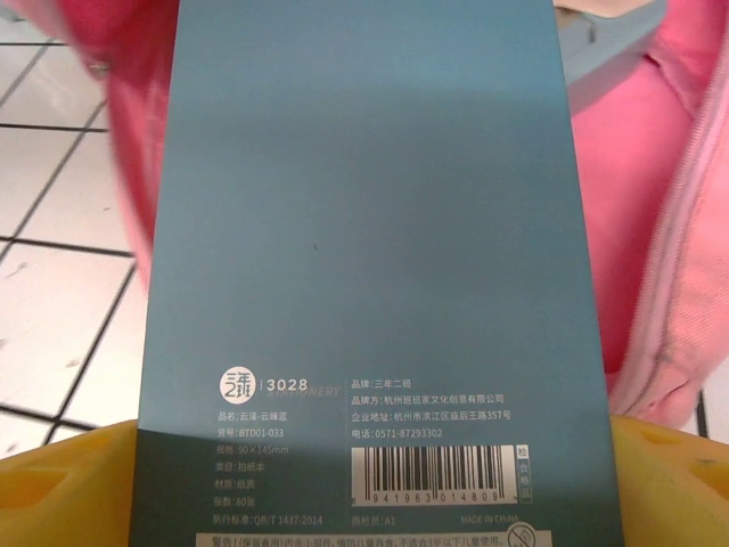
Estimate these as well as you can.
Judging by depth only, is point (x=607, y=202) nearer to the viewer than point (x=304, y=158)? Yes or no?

no

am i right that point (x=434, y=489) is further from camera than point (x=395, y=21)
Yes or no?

no

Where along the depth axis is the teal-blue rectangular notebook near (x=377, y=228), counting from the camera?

approx. 90 millimeters

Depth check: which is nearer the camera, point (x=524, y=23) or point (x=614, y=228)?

point (x=524, y=23)

